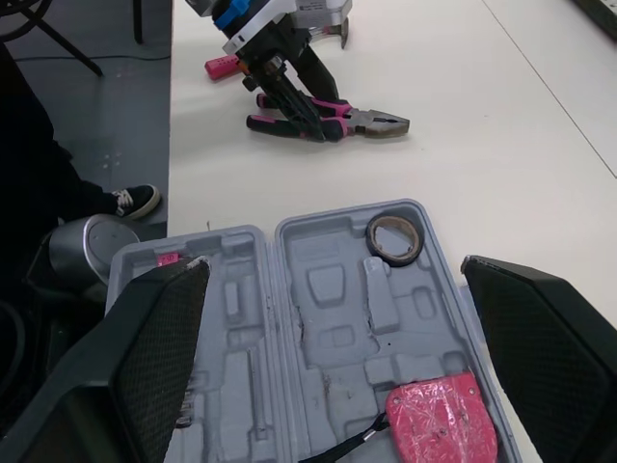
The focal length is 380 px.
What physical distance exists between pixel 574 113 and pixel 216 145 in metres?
0.352

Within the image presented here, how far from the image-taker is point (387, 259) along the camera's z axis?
0.279 m

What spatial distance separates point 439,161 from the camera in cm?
34.3

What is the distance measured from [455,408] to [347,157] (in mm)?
223

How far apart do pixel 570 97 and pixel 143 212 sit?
1085 millimetres

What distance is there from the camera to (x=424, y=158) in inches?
13.64

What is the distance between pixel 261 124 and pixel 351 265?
16.6 cm

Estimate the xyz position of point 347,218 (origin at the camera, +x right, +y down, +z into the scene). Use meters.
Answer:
(0.030, -0.012, 0.297)

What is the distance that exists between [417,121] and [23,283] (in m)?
0.402

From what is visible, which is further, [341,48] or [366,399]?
[341,48]

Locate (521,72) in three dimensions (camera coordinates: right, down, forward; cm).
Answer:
(22.6, -17.2, 40.0)

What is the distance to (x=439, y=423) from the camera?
0.214 m

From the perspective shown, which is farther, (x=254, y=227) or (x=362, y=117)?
(x=362, y=117)

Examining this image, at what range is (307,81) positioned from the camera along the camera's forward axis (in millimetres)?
350

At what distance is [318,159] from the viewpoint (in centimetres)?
35.3

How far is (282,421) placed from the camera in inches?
8.79

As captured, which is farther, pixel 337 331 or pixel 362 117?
pixel 362 117

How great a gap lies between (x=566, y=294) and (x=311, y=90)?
0.324 metres

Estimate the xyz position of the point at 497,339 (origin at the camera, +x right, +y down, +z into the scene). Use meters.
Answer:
(0.043, 0.024, 0.087)

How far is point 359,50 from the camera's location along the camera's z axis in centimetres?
43.2

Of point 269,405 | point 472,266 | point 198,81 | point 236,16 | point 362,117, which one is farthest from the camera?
point 198,81

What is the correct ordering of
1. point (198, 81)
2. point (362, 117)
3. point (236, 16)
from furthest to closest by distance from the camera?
point (198, 81) > point (362, 117) > point (236, 16)

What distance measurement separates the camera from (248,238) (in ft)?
0.949
